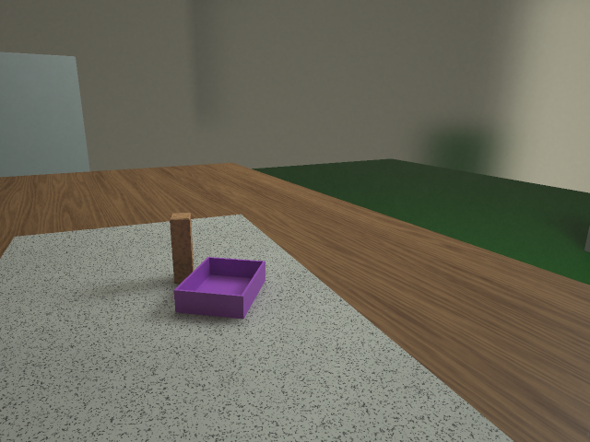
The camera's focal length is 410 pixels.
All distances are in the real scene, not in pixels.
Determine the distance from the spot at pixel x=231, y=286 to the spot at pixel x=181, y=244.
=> 6 cm.
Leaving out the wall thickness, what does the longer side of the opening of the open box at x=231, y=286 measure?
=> 7 cm.
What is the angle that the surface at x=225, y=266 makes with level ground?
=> 90 deg.
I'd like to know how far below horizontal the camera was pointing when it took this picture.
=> 16 deg.
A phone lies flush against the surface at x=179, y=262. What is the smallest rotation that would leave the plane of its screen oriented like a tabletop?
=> 90 deg.
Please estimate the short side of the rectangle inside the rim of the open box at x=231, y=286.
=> 5 cm.
